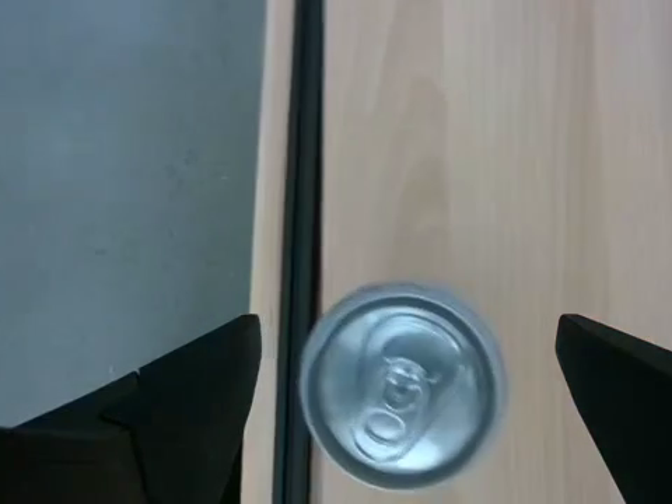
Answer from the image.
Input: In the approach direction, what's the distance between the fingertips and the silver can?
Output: 0.9 centimetres
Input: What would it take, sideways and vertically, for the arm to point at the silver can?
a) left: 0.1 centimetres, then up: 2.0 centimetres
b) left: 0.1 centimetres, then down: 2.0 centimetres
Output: b
